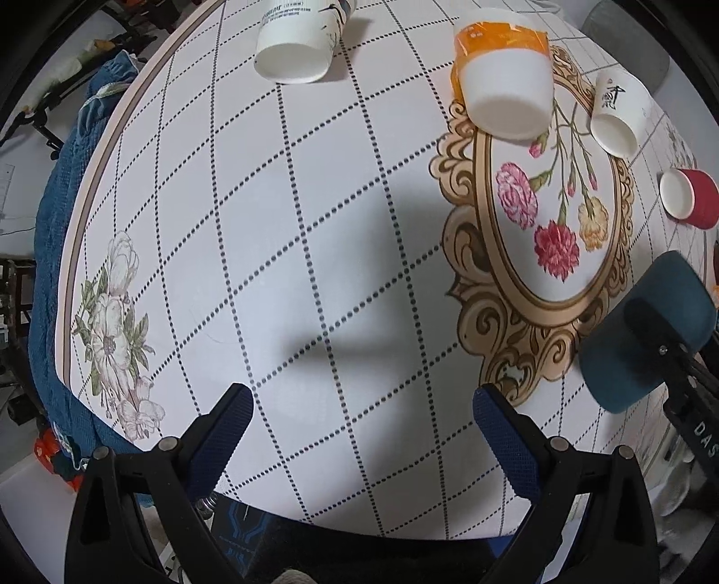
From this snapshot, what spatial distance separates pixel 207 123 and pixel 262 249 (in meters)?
0.135

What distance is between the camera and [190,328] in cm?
18.8

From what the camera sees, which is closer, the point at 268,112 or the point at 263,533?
the point at 268,112

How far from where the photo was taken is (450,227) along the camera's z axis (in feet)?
0.621

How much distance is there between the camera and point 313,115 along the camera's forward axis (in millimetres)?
178

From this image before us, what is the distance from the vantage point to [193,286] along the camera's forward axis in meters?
0.186

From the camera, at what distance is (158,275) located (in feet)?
0.605

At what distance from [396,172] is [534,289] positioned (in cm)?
14.4

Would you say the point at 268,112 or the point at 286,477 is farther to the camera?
the point at 286,477

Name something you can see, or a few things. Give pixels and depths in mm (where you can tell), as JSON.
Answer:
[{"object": "small white cup", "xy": [618, 117]}, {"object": "round table", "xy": [314, 224], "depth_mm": 188}, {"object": "red ribbed cup", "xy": [687, 197]}, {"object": "white printed cup", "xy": [301, 40]}, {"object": "orange-and-white cup", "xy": [505, 76]}]

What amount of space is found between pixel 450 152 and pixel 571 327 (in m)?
0.186

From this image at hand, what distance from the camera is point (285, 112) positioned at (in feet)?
0.582

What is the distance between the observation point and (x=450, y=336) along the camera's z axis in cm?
19.6

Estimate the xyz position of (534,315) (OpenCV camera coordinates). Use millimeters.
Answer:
(144, 8, 196)

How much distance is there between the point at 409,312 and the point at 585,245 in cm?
18.8

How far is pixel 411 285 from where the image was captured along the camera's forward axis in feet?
0.631

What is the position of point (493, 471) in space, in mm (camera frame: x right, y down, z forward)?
(127, 159, 208)
